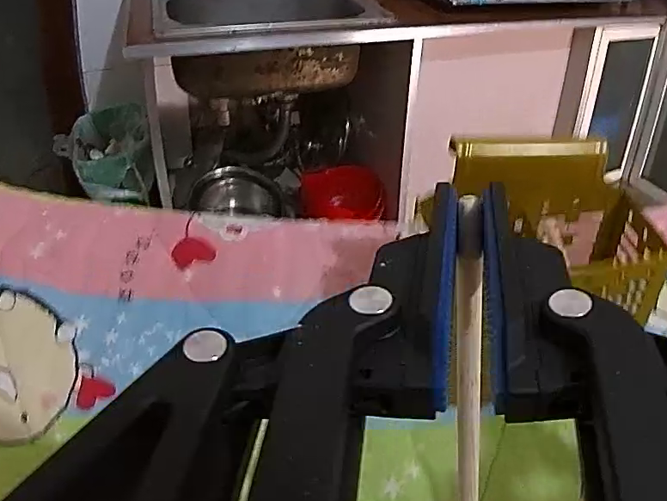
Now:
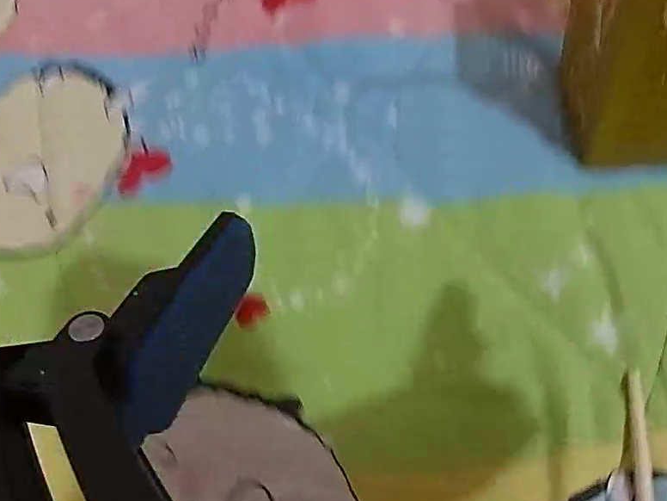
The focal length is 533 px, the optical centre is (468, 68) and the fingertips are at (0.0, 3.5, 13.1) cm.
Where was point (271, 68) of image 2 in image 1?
[182, 318]
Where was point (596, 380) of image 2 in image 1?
out of view
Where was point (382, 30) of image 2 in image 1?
[266, 291]
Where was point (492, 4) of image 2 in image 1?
[353, 268]
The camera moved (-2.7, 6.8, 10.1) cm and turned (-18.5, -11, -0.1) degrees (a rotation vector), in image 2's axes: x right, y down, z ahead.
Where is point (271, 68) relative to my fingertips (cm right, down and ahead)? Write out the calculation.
Same point in image 1: (182, 318)
Lens distortion: too large to triangulate
Estimated depth ~ 29.2 cm
Right of the camera ~ -11.3 cm
Down from the camera ~ 0.0 cm
From the fingertips = (right, down, depth) - fingertips = (-11.3, 0.0, 29.2) - (0.0, 3.5, 13.1) = (-11.3, -3.5, 16.1) cm
Is that point where the fingertips would close? no
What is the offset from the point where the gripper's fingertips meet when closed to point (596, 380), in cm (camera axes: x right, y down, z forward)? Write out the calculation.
Same point in image 1: out of view, so can't triangulate
Estimated depth ~ 16.9 cm
Right of the camera ~ 4.8 cm
Down from the camera ~ 11.5 cm
From the fingertips = (right, down, depth) - fingertips = (4.8, 11.5, 16.9) - (0.0, 3.5, 13.1) = (4.8, 8.0, 3.8) cm
Is that point where the fingertips would close? no
